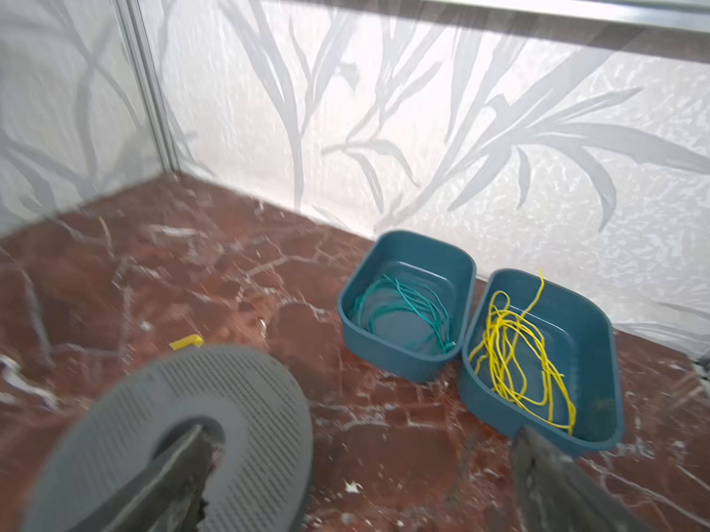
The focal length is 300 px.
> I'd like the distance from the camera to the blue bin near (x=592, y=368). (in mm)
392mm
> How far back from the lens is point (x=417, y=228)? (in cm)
61.6cm
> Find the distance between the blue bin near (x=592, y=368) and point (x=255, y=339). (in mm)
452mm
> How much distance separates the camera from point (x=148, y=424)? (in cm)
25.5cm
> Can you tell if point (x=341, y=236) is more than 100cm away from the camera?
no
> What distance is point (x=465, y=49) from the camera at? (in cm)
44.3cm
